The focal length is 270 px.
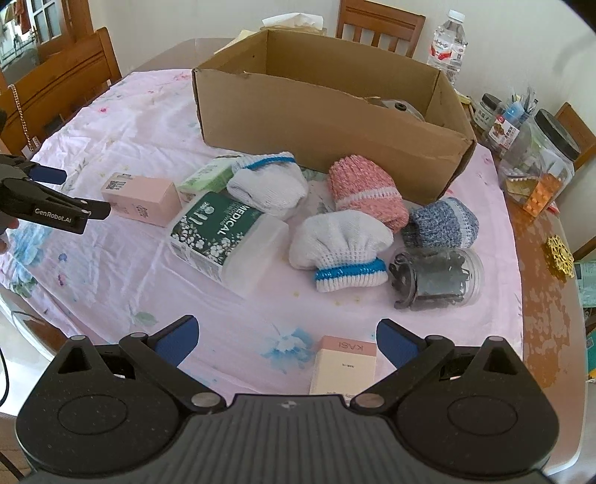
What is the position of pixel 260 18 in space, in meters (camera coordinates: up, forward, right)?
(1.192, 1.003, -0.139)

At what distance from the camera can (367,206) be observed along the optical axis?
239 mm

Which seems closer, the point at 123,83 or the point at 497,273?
the point at 497,273

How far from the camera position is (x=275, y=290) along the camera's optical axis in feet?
0.74

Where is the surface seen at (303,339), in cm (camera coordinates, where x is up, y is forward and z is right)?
(-6.4, 20.7, 1.1)

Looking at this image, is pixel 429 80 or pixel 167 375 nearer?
pixel 167 375

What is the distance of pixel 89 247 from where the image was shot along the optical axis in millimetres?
233

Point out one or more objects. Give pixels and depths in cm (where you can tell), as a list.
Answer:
- water bottle (447, 45)
- pink knit hat (365, 190): 24.5 cm
- open cardboard box (328, 123): 24.0 cm
- pink carton (143, 199): 21.9 cm
- pale KASI carton (345, 367): 17.4 cm
- green-labelled medical tub (224, 238): 19.9 cm

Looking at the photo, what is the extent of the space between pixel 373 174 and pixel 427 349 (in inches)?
8.14

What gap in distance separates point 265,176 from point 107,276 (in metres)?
0.17

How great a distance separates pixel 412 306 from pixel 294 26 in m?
0.58

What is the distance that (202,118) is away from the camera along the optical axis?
0.924 ft

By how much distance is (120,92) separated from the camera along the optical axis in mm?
402

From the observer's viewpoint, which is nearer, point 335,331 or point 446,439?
point 446,439

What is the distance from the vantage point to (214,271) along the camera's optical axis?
0.648 feet

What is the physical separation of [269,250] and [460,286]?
6.30 inches

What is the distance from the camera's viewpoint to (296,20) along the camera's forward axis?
42.7 cm

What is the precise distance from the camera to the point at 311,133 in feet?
0.84
